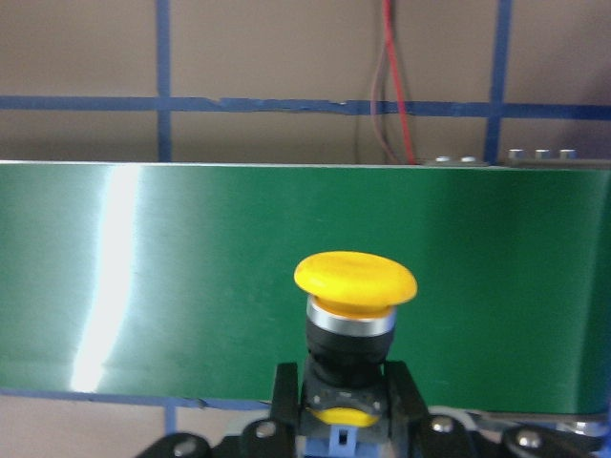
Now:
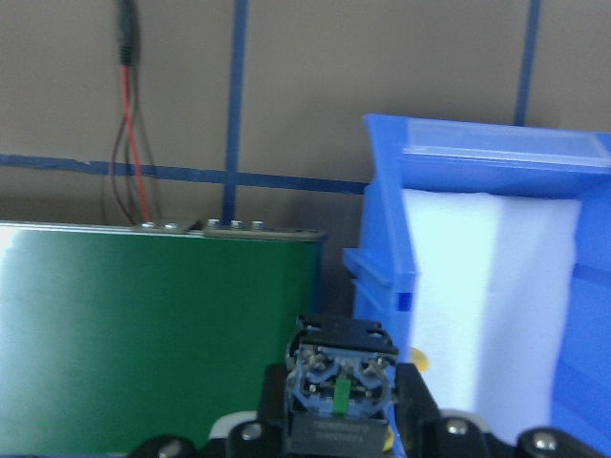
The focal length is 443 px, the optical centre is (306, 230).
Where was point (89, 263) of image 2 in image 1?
[384, 201]
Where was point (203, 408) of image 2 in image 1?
[499, 359]
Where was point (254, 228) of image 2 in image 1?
[563, 157]
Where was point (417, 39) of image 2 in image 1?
out of view
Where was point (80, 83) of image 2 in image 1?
[337, 16]
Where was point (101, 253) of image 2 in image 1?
[397, 189]
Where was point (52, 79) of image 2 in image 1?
[309, 15]
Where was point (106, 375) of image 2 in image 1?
[397, 320]
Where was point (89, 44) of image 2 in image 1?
out of view
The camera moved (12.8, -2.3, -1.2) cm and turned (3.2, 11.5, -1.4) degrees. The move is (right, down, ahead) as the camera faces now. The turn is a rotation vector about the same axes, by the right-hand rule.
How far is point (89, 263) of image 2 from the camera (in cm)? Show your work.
Match in image 1: (384, 201)
Lens distortion: small
Without the rotation = (384, 201) rotated by (-3.2, -11.5, 1.4) degrees = (295, 227)
Parallax in x = 295 - 89 = 206 px
Pixels from centre = 295 - 306 = -11 px
Depth = (focal length · move right - pixels from centre · move ahead) / parallax = (443 · 12.8 - (-11) · (-1.2)) / 206 = (5670.4 - 13.2) / 206 = 5657.2 / 206 = 27.5 cm
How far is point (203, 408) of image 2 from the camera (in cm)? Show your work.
Match in image 1: (499, 359)
Lens distortion: small
Without the rotation = (499, 359) rotated by (-3.2, -11.5, 1.4) degrees = (400, 381)
Parallax in x = 400 - 203 = 197 px
Pixels from centre = 400 - 306 = 94 px
Depth = (focal length · move right - pixels from centre · move ahead) / parallax = (443 · 12.8 - 94 · (-1.2)) / 197 = (5670.4 - (-112.8)) / 197 = 5783.2 / 197 = 29.4 cm
